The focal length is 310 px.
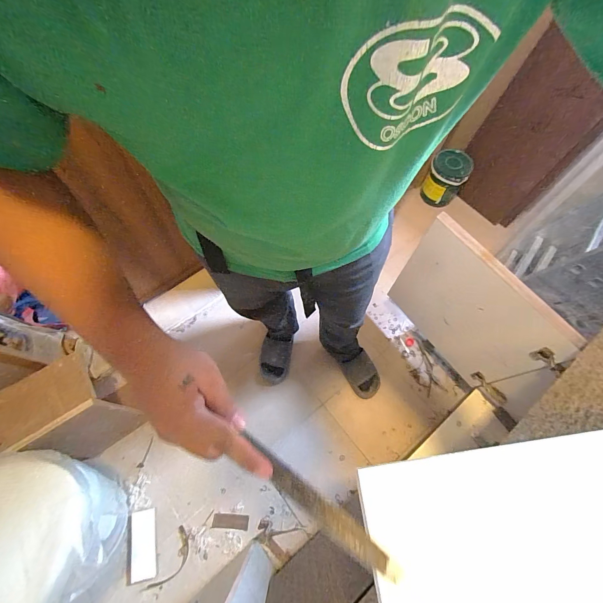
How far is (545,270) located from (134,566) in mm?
1756

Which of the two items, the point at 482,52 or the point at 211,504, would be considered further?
the point at 211,504

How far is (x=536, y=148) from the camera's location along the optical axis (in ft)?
4.356

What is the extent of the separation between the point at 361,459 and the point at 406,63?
1.152 meters

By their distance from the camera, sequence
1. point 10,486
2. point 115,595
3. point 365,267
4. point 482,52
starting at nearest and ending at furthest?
point 482,52 → point 365,267 → point 10,486 → point 115,595

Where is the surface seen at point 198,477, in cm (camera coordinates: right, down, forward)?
(-36.6, 62.4, 110.7)

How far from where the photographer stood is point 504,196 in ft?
4.723

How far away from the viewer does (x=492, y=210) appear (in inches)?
58.37

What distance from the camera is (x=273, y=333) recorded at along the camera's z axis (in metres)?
1.199

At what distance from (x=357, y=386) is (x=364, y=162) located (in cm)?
103.0

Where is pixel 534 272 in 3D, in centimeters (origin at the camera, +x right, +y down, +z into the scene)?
(93.5, -11.5, 125.4)

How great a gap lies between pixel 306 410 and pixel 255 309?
525 mm

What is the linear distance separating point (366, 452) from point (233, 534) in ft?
1.681

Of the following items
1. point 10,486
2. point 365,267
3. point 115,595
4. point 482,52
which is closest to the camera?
point 482,52

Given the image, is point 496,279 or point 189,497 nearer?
point 496,279

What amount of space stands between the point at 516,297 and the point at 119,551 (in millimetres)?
1363

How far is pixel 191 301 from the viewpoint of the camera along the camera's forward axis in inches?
50.85

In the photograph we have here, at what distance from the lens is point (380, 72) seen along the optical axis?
0.586 ft

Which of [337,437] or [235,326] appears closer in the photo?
[337,437]

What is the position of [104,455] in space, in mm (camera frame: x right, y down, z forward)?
(-719, 560, 1138)

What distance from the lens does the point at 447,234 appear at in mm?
807

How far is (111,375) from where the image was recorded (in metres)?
1.239

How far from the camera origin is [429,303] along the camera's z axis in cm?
102.0
